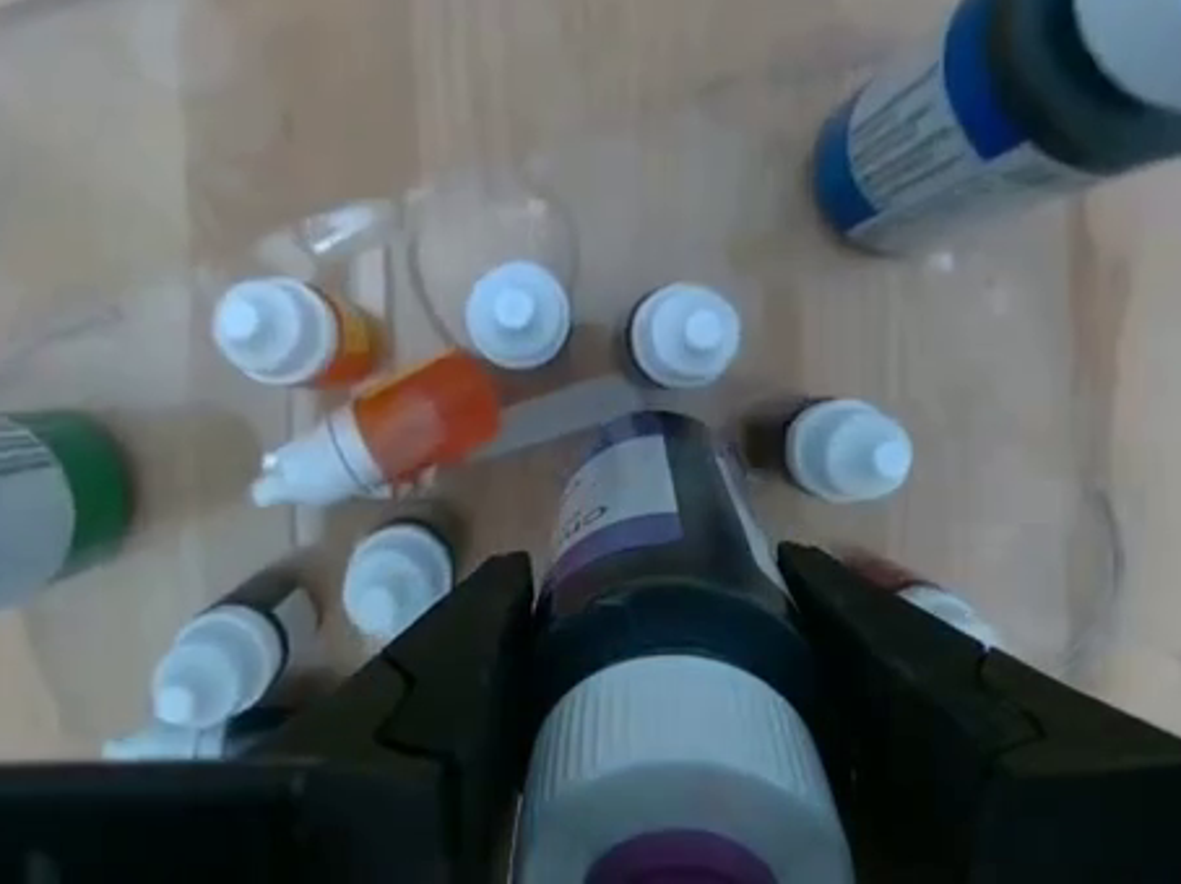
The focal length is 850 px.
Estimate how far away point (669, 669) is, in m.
0.075
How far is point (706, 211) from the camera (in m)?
0.179
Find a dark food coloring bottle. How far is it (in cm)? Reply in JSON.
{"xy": [677, 789], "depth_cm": 6.5}
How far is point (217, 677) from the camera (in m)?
0.137
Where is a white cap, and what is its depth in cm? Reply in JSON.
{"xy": [516, 302], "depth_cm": 13.5}
